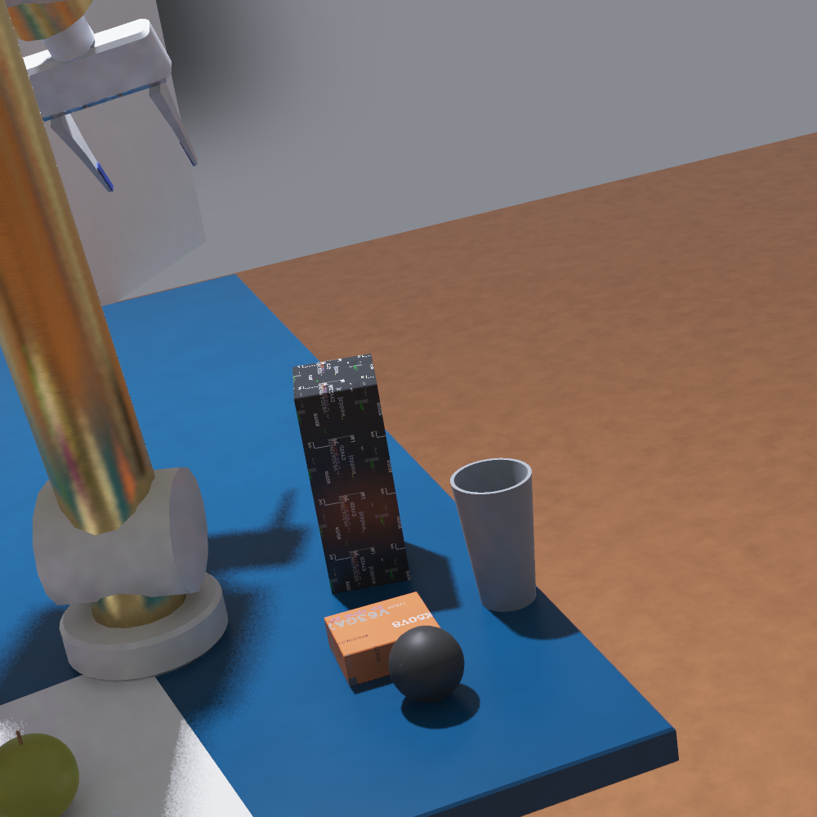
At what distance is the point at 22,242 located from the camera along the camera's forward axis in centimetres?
105.0

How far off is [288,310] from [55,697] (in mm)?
4029

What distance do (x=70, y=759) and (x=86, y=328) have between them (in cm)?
31.0

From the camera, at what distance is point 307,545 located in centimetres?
139.2

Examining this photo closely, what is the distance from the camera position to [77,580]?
3.933 feet

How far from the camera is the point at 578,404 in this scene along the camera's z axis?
4.029m

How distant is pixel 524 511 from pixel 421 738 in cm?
21.0

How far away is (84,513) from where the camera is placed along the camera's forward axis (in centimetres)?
117.6

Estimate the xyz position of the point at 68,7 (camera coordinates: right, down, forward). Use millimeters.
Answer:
(-280, -330, 1233)

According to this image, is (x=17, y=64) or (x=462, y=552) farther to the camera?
(x=462, y=552)

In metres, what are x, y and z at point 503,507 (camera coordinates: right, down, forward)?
(0.075, 0.078, 1.181)

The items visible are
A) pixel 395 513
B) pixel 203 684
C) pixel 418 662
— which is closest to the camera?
pixel 418 662

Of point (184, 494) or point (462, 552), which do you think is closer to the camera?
point (184, 494)

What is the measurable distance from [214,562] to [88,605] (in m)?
0.152

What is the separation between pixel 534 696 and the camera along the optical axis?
110.6 cm

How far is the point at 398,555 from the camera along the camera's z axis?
50.76 inches

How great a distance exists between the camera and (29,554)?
1467 mm
